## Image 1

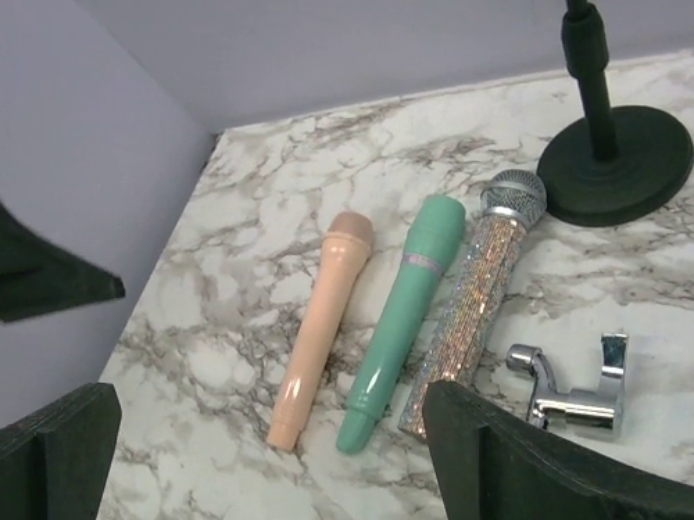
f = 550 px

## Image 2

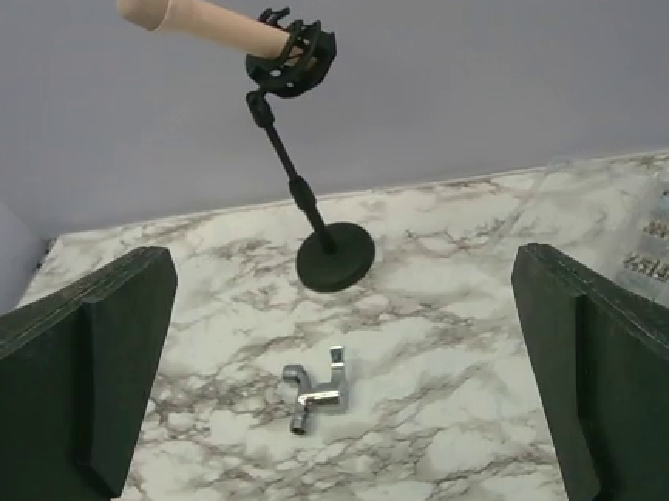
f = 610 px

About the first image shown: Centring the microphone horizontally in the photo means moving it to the left.
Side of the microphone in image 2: left.
